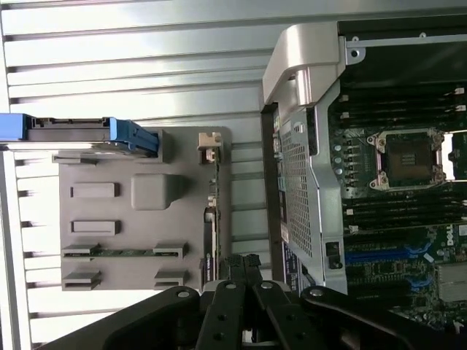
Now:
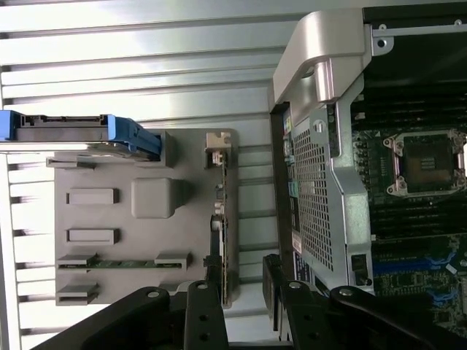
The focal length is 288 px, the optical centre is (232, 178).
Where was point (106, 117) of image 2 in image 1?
[108, 119]
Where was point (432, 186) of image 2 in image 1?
[412, 181]
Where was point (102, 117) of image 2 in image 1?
[104, 120]
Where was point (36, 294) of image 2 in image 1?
[43, 281]
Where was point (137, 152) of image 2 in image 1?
[136, 150]
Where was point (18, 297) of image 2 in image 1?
[27, 283]
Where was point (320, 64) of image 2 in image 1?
[300, 72]
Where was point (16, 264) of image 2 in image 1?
[24, 253]
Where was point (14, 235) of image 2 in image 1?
[21, 227]
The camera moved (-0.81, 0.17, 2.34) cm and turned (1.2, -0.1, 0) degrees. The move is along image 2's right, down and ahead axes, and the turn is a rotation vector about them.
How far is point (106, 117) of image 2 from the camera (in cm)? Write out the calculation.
In image 1: (108, 119)
Lens distortion: small
Without the rotation = (108, 119) rotated by (-1.2, 0.1, 0) degrees = (109, 125)
Disparity in y = 125 - 117 = 8 px, too small to triangulate
Depth by eye: about 19.2 cm
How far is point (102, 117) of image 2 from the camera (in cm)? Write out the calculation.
In image 1: (104, 120)
Lens distortion: small
Without the rotation = (104, 120) rotated by (-1.2, 0.1, 0) degrees = (105, 126)
Disparity in y = 126 - 117 = 9 px, too small to triangulate
Depth by eye: about 19.2 cm
